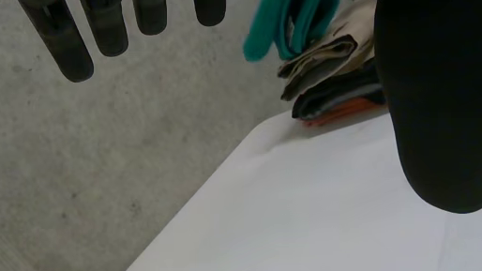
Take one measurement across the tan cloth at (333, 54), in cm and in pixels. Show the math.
True size ≈ 6.9 cm
Opposite edges: (320, 38), (347, 71)
Size in pixels = √((347 - 320)² + (71 - 38)²) = 43 px
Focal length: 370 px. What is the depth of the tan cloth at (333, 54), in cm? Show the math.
Distance from the camera = focal length × true size / size in pixels = 370 × 6.9 / 43 = 59.4 cm
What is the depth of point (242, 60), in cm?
103.5
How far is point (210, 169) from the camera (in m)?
0.876
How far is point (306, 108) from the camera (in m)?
0.644
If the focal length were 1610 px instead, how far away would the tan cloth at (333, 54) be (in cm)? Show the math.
Distance from the camera = focal length × true size / size in pixels = 1610 × 6.9 / 43 = 258.3 cm
